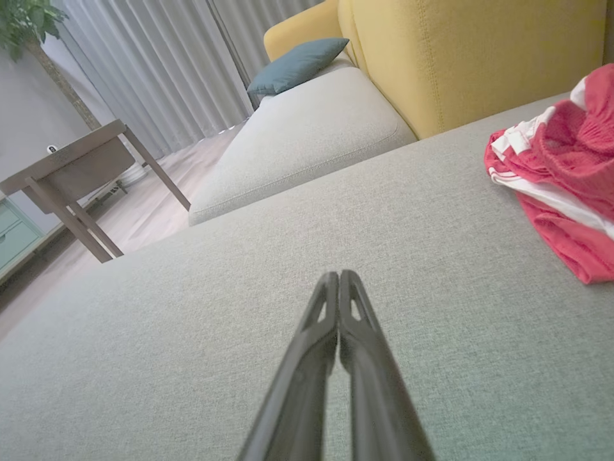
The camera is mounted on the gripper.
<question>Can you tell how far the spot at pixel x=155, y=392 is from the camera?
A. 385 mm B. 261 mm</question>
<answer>B. 261 mm</answer>
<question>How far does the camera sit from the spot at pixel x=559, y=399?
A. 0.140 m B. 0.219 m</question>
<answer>A. 0.140 m</answer>
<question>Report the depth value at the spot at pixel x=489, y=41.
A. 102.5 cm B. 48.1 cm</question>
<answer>B. 48.1 cm</answer>
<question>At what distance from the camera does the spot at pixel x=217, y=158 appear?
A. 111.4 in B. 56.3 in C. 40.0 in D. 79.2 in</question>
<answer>A. 111.4 in</answer>
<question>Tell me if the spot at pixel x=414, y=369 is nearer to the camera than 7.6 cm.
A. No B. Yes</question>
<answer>A. No</answer>
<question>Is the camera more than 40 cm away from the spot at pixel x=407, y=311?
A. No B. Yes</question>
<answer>A. No</answer>
